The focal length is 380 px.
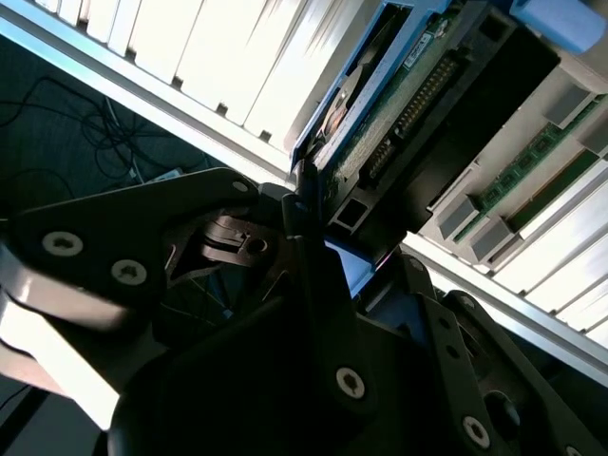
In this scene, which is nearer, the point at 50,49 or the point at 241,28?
the point at 241,28

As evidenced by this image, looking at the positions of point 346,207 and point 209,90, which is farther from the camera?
point 209,90

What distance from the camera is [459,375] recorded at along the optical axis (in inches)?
3.18

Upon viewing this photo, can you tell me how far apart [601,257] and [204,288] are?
4.526 ft

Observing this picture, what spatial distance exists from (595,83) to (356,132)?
84 mm

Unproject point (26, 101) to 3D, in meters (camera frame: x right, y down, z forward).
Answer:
(-0.885, -0.400, 1.188)

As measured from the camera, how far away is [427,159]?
111mm

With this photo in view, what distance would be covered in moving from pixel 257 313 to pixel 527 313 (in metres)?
0.374

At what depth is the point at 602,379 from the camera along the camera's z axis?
0.398 metres

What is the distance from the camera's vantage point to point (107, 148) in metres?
1.247

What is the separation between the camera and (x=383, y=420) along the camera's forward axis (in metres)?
0.070

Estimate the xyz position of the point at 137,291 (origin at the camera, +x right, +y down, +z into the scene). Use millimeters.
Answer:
(-30, 12, 67)

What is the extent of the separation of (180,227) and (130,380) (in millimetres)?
39

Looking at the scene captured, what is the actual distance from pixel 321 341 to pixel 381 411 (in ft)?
0.059

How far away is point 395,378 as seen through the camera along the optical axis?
80 mm

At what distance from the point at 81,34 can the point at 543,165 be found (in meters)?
0.365

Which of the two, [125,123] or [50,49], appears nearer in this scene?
[50,49]

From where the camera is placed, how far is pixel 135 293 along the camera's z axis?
6.6cm

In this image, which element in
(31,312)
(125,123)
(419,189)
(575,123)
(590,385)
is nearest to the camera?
(31,312)

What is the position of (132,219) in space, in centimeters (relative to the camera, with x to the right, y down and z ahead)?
(-3.7, -0.1, 8.1)

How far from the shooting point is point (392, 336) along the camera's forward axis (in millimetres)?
92

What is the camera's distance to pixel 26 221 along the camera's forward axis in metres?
0.067

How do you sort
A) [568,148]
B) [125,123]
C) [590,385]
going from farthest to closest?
[590,385]
[125,123]
[568,148]
